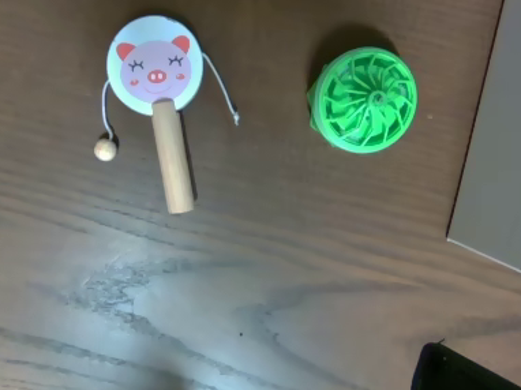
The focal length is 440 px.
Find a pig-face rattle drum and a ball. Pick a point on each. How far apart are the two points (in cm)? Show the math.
Pig-face rattle drum: at (153, 82), depth ≈ 22.9 cm
Ball: at (363, 98), depth ≈ 21.6 cm
Difference in the image plane ≈ 10.4 cm
Depth difference = 22.9 - 21.6 = 1.3 cm
Total distance = √(difference in the image plane² + depth difference²) = √(10.4² + 1.3²) = 10.5 cm
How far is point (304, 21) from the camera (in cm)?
23.5
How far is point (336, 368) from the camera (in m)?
0.274
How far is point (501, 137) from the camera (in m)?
0.234
